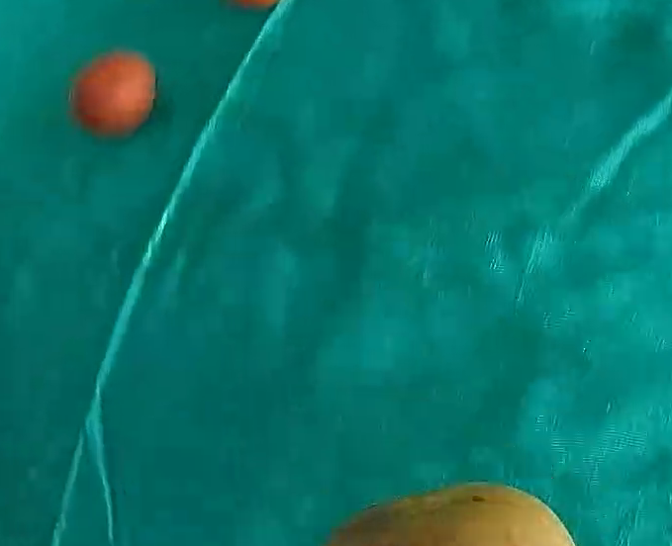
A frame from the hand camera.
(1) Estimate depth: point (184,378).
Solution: 19.5 cm
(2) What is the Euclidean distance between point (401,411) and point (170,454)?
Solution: 7.7 cm
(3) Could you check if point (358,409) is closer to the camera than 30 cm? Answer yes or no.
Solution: yes
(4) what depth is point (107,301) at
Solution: 21.4 cm
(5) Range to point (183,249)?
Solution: 21.2 cm
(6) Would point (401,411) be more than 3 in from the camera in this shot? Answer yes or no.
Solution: yes
